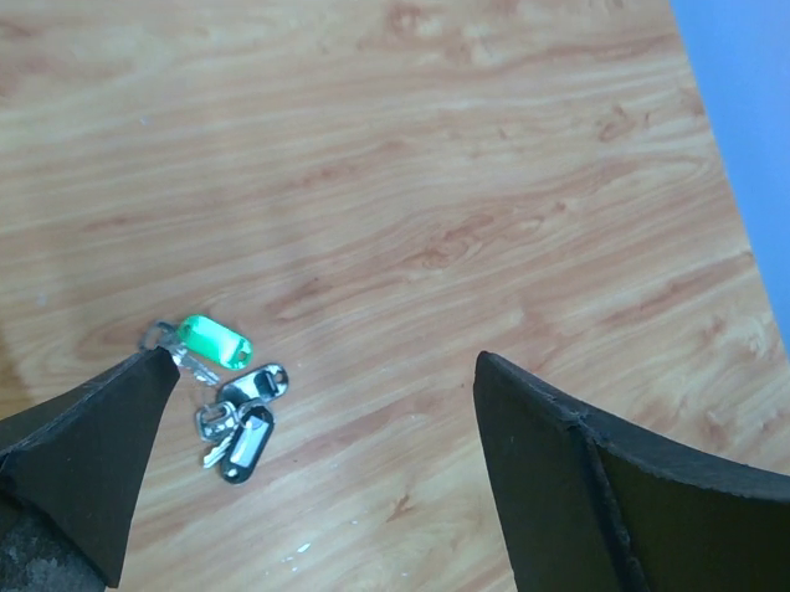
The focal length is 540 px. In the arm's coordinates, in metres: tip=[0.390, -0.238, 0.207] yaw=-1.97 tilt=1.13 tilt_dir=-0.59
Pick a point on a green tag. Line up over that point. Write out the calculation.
Green tag: pixel (213, 340)
Where the gripper would land: (197, 385)
Offset right in the image ≈ 0.007 m
Offset up in the image ≈ 0.027 m
Image right, in the arm's axes = (cos(yaw), sin(yaw)) = (cos(-1.97), sin(-1.97)) = (-0.389, -0.921)
Image up, in the arm's axes = (-sin(yaw), cos(yaw)) = (0.921, -0.389)
Move = offset right × image right + offset up × image up = 0.007 × (-0.389, -0.921) + 0.027 × (0.921, -0.389) = (0.022, -0.017) m
New position = tip + move = (0.390, -0.238) + (0.022, -0.017) = (0.412, -0.255) m
Length of the move = √(0.022² + (-0.017)²) = 0.028 m
Lined up before the move (within 0.02 m)? 0.028 ≥ 0.02, so no
